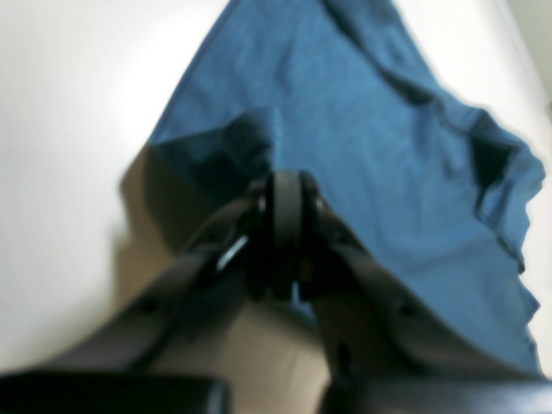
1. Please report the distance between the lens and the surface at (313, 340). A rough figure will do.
About 22cm
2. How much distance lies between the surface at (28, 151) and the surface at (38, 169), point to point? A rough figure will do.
About 1cm
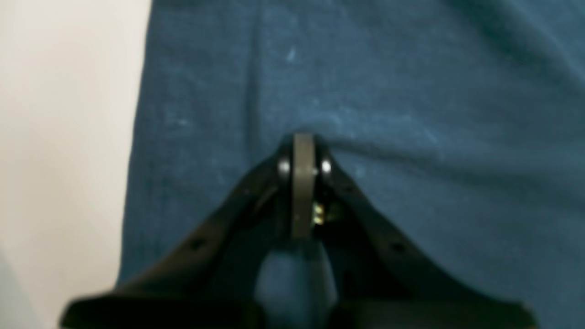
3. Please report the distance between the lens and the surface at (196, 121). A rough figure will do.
About 12cm
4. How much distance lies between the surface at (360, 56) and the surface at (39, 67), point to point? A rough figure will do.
About 15cm
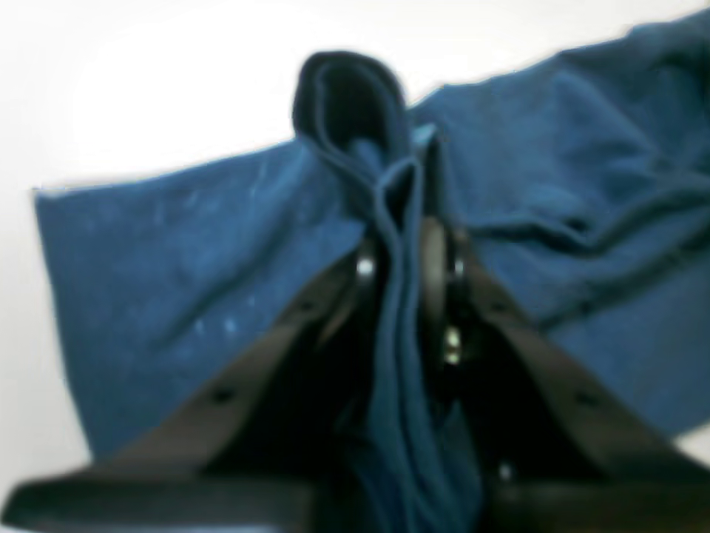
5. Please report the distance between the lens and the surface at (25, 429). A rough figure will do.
About 17cm
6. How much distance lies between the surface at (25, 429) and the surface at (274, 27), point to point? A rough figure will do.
About 20cm
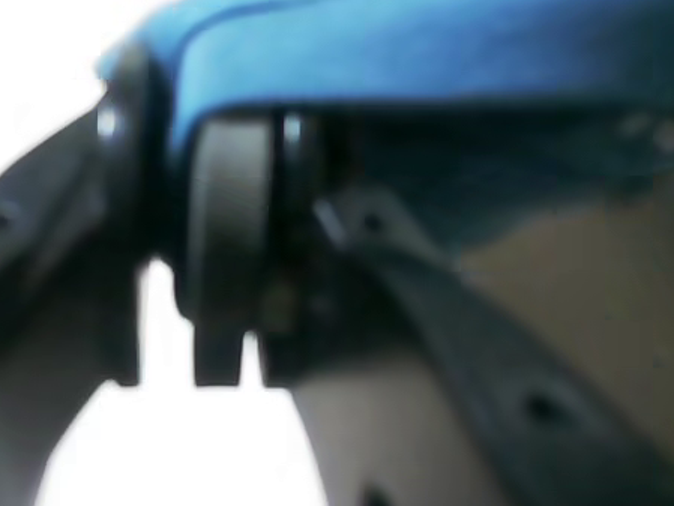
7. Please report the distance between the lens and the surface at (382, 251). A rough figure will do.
About 9cm
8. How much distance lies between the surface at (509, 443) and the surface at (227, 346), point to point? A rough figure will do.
About 5cm
